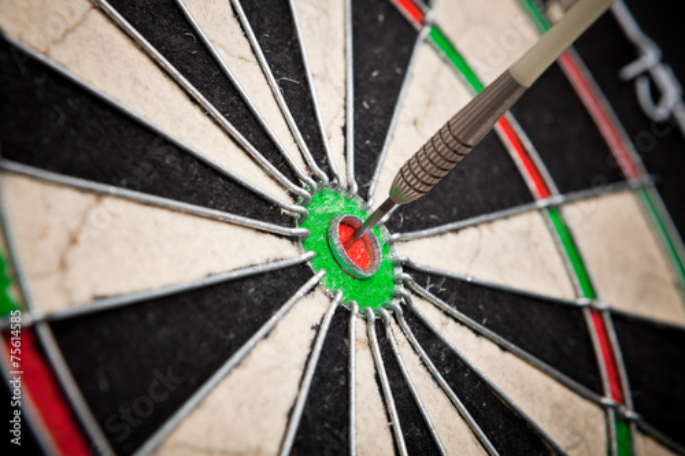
### Estimate how far from the lens the black dartboard segment at pixel (525, 323) is.
around 8.0 inches

### Camera-wise, the radial dividing wire at pixel (308, 377) or the surface at (343, 186), which is closer?
the radial dividing wire at pixel (308, 377)

### Which of the dartboard segment at pixel (169, 353) and the red scoring segment at pixel (355, 248) is at the front, depth-wise?
the dartboard segment

### which is nearer, the surface at (470, 10) or the surface at (59, 247)
the surface at (59, 247)

